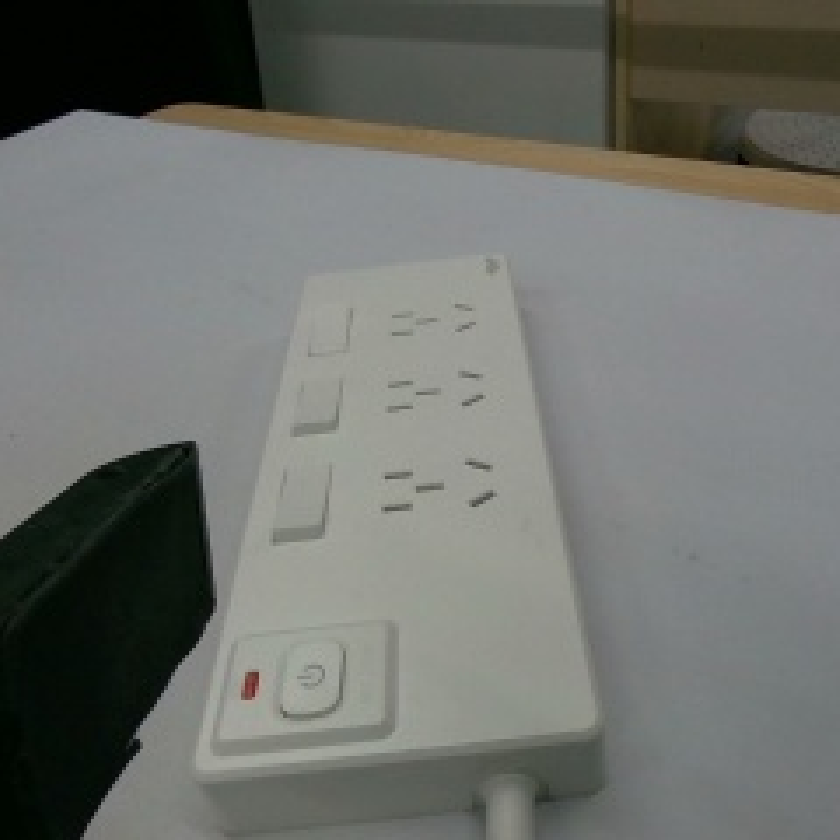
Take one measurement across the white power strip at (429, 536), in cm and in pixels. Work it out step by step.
Actual size ~ 8.3 cm
Edge pixels: (243, 559), (563, 521)
Apparent size = sqrt((563 - 243)**2 + (559 - 521)**2) = 322 px
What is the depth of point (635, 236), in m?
0.37
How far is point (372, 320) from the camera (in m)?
0.28
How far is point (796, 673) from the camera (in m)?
0.18
